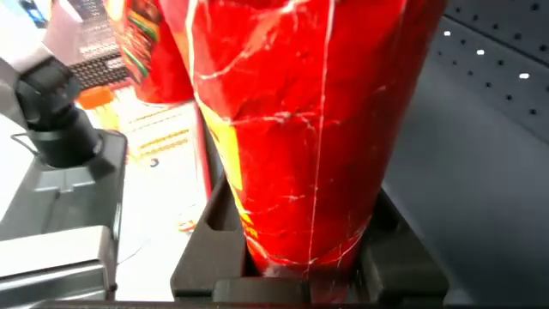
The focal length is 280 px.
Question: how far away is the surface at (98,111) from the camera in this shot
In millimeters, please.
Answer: About 725 mm from the camera.

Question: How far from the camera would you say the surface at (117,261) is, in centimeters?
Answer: Maybe 37 cm.

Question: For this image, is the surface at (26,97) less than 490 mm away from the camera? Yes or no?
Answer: yes

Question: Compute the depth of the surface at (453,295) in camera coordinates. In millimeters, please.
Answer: Maybe 184 mm.

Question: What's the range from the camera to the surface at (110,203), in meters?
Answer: The surface at (110,203) sits about 0.41 m away.

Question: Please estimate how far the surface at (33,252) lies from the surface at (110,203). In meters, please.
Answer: Looks like 0.10 m.

